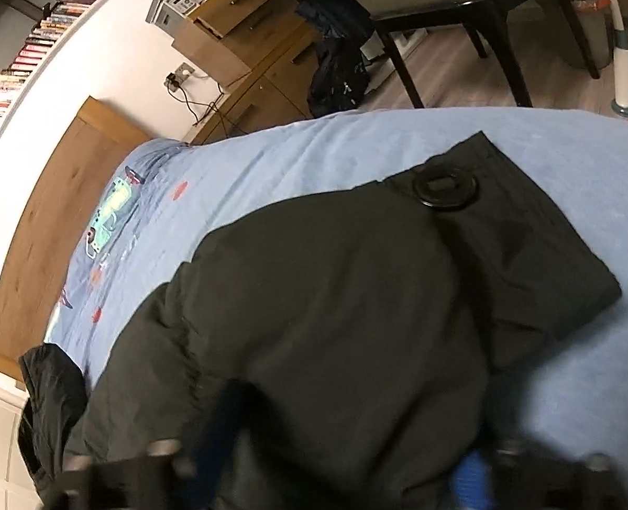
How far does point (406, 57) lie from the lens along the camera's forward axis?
4.320 feet

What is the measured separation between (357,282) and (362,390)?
32mm

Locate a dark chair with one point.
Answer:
[472, 13]

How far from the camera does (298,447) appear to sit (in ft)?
0.28

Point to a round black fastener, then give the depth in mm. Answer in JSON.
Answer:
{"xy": [444, 189], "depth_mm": 111}

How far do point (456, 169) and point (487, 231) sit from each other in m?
0.03

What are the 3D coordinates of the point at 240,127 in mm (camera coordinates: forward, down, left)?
(1323, -568, 326)

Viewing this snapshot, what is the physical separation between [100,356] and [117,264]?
28.7cm

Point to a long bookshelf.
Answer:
(1,76)

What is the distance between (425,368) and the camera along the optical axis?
3.06 inches

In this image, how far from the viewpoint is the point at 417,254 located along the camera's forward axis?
9.4 cm

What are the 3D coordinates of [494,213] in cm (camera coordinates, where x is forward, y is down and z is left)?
(10.1, -1.7, -6.3)

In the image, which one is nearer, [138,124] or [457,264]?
[457,264]

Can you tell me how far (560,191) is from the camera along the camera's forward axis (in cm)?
10.0

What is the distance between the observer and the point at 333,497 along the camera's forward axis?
7.7 cm

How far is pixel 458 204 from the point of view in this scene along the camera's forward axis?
0.344 ft

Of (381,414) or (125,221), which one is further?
(125,221)

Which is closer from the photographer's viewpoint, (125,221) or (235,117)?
(125,221)

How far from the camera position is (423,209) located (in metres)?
0.11

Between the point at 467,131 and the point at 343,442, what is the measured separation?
0.16 m
